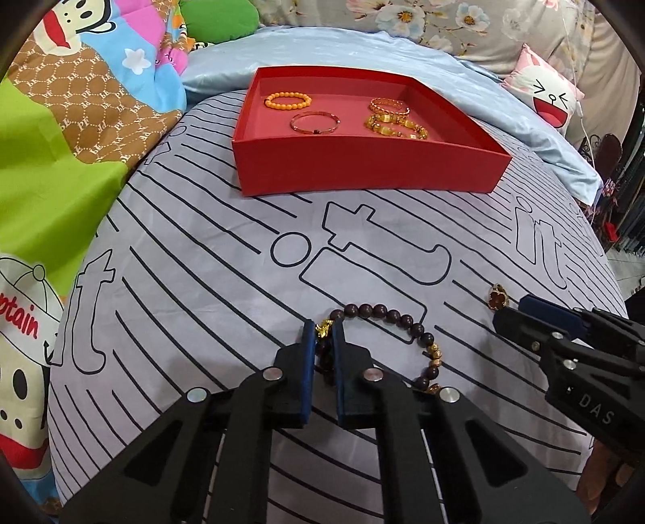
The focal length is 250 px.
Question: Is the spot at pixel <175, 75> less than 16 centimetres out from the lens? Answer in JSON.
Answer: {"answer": false}

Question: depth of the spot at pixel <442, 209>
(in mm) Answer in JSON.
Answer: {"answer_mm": 185}

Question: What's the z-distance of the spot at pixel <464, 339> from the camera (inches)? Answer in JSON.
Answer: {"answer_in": 5.0}

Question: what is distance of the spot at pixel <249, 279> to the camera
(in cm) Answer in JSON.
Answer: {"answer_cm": 14.0}

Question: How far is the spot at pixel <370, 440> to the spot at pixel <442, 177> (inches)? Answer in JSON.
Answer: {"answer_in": 7.8}

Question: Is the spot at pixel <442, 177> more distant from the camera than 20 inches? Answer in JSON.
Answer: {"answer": false}

